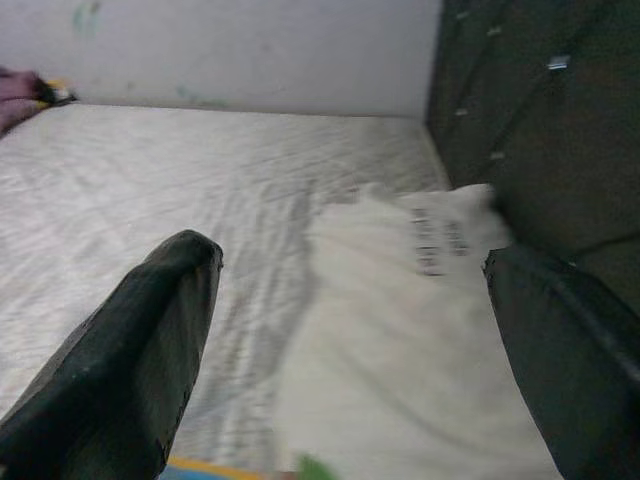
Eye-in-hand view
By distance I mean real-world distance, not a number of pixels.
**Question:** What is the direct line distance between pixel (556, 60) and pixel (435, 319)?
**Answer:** around 382 mm

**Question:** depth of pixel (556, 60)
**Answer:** around 530 mm

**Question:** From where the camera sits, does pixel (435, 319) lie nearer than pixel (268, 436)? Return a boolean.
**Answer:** true

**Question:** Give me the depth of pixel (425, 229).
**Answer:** around 564 mm

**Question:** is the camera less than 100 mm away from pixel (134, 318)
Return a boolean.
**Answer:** true

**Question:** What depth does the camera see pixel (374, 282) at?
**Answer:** around 493 mm

